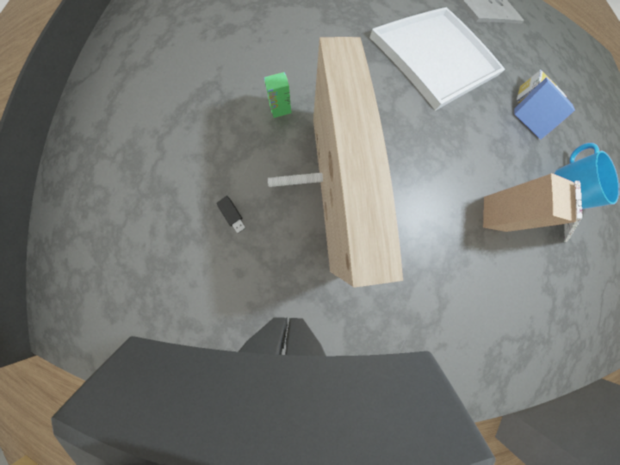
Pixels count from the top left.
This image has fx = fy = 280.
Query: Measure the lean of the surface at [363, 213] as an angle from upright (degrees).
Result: 90°
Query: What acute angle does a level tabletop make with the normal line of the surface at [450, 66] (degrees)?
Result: 90°
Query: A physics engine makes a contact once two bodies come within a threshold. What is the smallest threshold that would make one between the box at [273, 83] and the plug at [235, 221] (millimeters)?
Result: 119 millimetres
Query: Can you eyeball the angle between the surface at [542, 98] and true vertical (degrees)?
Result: 20°
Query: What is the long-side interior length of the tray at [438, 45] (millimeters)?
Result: 180 millimetres
